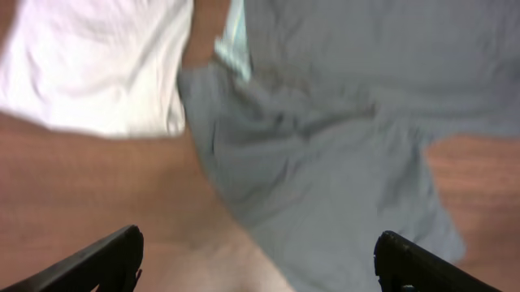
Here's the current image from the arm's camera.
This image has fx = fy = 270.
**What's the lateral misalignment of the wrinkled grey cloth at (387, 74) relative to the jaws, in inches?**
8.5 inches to the right

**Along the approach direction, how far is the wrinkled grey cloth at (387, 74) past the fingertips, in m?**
0.392 meters

